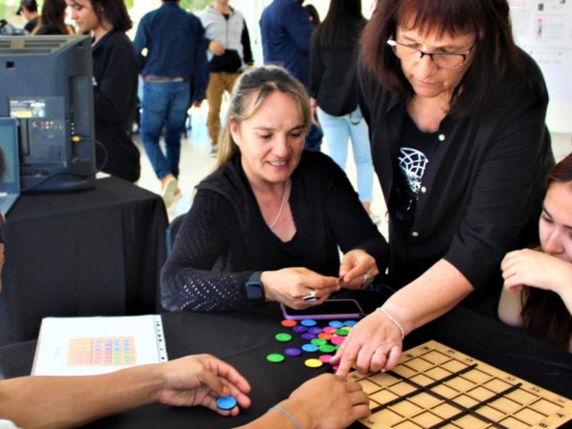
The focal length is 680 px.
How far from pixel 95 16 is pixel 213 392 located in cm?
222

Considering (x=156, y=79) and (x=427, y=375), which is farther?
(x=156, y=79)

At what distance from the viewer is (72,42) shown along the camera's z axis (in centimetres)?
203

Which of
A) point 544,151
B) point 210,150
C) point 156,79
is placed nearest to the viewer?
point 544,151

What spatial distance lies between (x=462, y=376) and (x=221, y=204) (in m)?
0.76

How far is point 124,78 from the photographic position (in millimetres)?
2791

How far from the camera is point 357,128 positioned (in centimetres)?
415

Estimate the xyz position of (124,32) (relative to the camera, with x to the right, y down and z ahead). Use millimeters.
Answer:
(-685, -769, 2856)

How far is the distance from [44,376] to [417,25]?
94 centimetres

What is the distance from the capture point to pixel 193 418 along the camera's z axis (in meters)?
0.99

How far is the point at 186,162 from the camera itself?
226 inches

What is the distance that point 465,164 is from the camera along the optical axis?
4.89ft

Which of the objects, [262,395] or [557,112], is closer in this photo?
[262,395]

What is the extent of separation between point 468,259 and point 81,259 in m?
1.11

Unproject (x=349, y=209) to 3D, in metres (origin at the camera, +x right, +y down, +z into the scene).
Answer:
(0.17, -0.01, 1.80)

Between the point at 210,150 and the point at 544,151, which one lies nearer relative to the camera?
the point at 544,151

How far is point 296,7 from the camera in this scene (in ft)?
14.4

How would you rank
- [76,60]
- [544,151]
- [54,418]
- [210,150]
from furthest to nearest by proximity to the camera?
[210,150] → [76,60] → [544,151] → [54,418]

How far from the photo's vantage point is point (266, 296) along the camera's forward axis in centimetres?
137

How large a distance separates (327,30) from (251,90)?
212 centimetres

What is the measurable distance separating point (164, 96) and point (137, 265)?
266 centimetres

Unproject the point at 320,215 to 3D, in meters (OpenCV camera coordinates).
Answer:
(0.09, 0.00, 1.77)

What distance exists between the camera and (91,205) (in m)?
1.95
